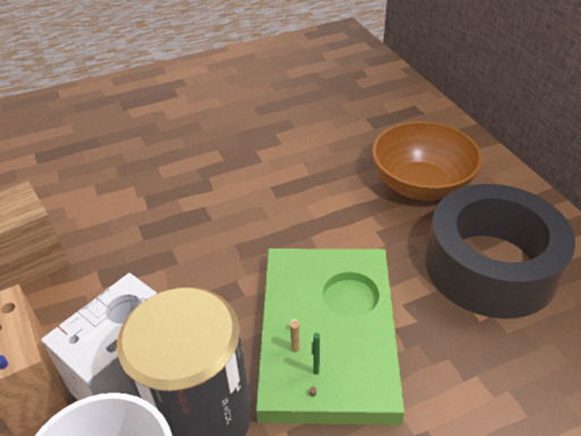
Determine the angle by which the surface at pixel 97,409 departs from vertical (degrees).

6°.

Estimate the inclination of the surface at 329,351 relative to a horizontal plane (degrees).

0°.

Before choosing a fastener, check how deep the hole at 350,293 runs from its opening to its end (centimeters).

1.1 cm.

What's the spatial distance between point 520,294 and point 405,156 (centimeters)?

21.7 cm.

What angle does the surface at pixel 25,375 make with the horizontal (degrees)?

89°.

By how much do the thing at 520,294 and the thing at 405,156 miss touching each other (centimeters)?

1.4 cm.

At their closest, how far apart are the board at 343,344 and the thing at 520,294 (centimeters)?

3.8 cm.

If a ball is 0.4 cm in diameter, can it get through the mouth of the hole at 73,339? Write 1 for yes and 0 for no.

1

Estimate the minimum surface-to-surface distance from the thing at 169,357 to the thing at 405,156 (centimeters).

23.9 cm.

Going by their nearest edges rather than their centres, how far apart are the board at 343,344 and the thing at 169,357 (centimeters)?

0.5 cm.

